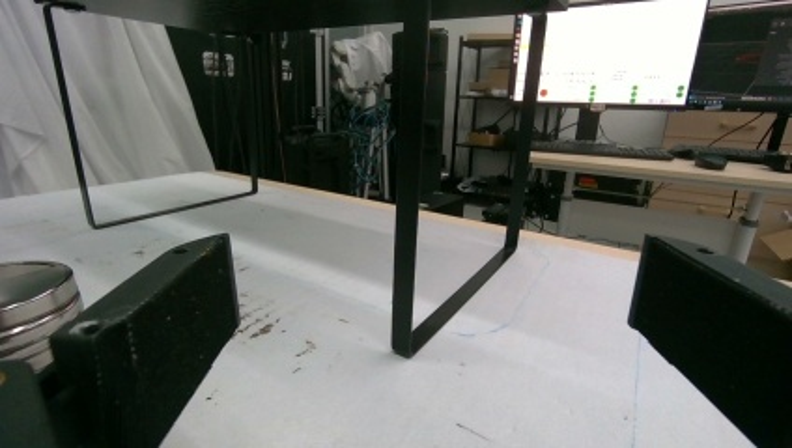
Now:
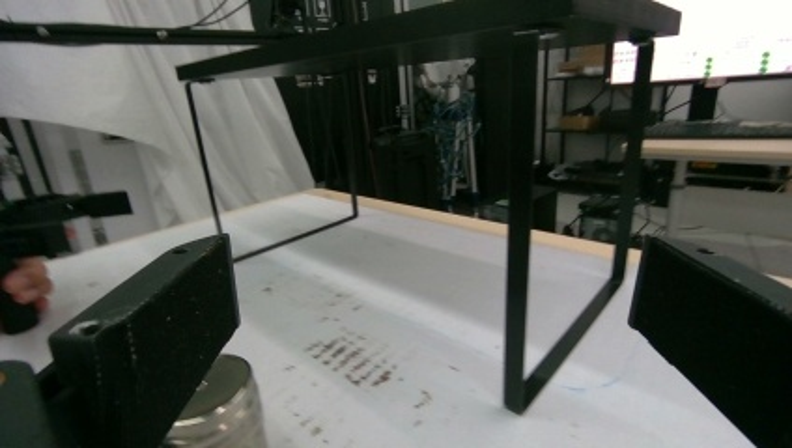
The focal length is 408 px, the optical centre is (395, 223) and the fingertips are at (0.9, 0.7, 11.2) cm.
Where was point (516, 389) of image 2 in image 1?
[404, 335]
